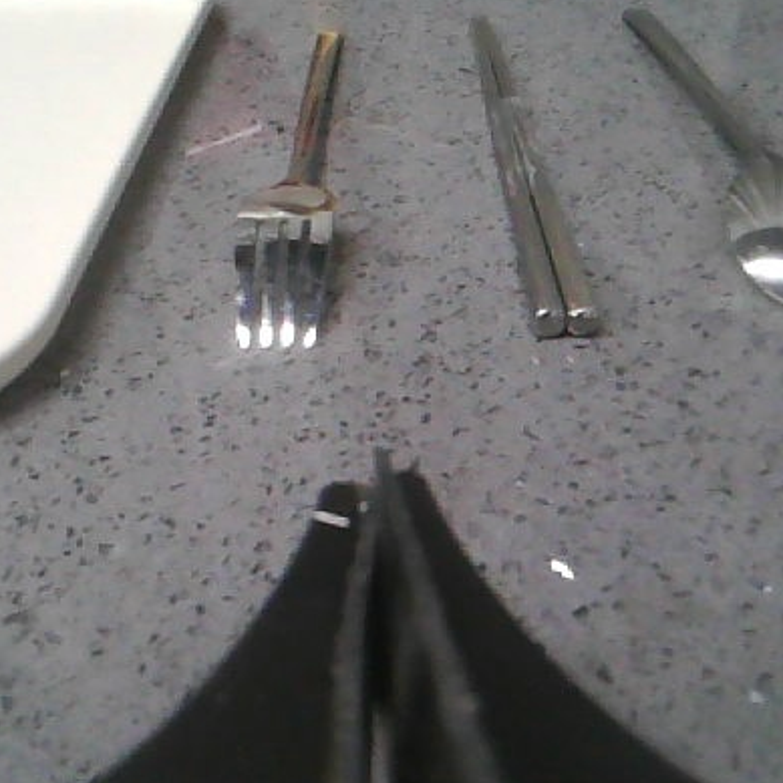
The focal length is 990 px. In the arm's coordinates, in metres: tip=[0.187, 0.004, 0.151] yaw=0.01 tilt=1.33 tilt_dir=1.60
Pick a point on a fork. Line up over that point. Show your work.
Fork: pixel (292, 218)
Spot straight below the gripper: (412, 763)
Offset right in the image ≈ -0.021 m
Offset up in the image ≈ 0.117 m
Image right, in the arm's axes = (cos(yaw), sin(yaw)) = (cos(0.01), sin(0.01)) = (1.000, 0.010)
Image up, in the arm's axes = (-sin(yaw), cos(yaw)) = (-0.010, 1.000)
Move = offset right × image right + offset up × image up = -0.021 × (1.000, 0.010) + 0.117 × (-0.010, 1.000) = (-0.022, 0.117) m
New position = tip + move = (0.187, 0.004) + (-0.022, 0.117) = (0.165, 0.121) m
Length of the move = √((-0.022)² + 0.117²) = 0.119 m
Lined up before the move (within 0.02 m)? 0.119 ≥ 0.02, so no
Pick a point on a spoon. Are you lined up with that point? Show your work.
Spoon: pixel (769, 186)
Spot straight below the gripper: (412, 763)
Offset right in the image ≈ 0.095 m
Offset up in the image ≈ 0.140 m
Image right, in the arm's axes = (cos(yaw), sin(yaw)) = (cos(0.01), sin(0.01)) = (1.000, 0.010)
Image up, in the arm's axes = (-sin(yaw), cos(yaw)) = (-0.010, 1.000)
Move = offset right × image right + offset up × image up = 0.095 × (1.000, 0.010) + 0.140 × (-0.010, 1.000) = (0.094, 0.141) m
New position = tip + move = (0.187, 0.004) + (0.094, 0.141) = (0.281, 0.145) m
Length of the move = √(0.094² + 0.141²) = 0.169 m
Lined up (within 0.02 m)? 0.169 ≥ 0.02, so no
